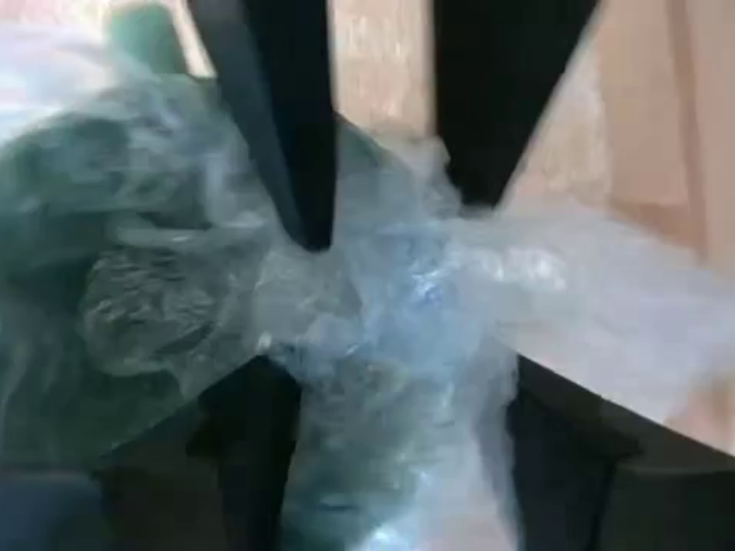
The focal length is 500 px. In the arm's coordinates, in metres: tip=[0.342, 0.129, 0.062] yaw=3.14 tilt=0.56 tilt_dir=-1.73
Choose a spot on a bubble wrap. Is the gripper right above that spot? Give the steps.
Bubble wrap: at (408, 368)
Spot straight below the gripper: (391, 361)
Offset right in the image ≈ -0.001 m
Offset up in the image ≈ -0.002 m
Image right, in the arm's axes = (cos(yaw), sin(yaw)) = (cos(3.14), sin(3.14)) = (-1.000, 0.002)
Image up, in the arm's axes = (-sin(yaw), cos(yaw)) = (-0.002, -1.000)
Move = offset right × image right + offset up × image up = -0.001 × (-1.000, 0.002) + (-0.002) × (-0.002, -1.000) = (0.001, 0.002) m
Goal = tip + move = (0.342, 0.129) + (0.001, 0.002) = (0.343, 0.131) m
Length of the move = √(0.001² + 0.002²) = 0.002 m
Lined up (within 0.02 m)? 0.002 < 0.02, so yes
